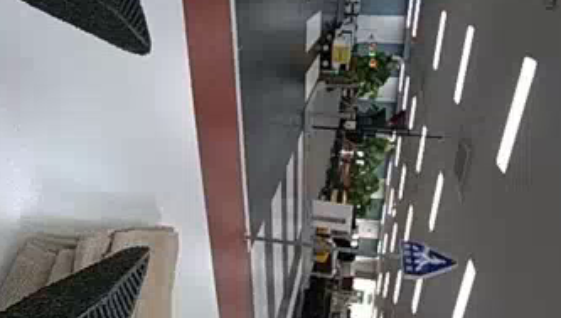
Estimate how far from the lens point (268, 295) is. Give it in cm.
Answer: about 503.6 cm
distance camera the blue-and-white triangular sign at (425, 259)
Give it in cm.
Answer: about 323.6 cm
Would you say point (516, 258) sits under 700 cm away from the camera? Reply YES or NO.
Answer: YES
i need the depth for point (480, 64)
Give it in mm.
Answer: about 5033 mm
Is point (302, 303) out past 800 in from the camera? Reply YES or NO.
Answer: NO
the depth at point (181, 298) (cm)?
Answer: about 56.3 cm
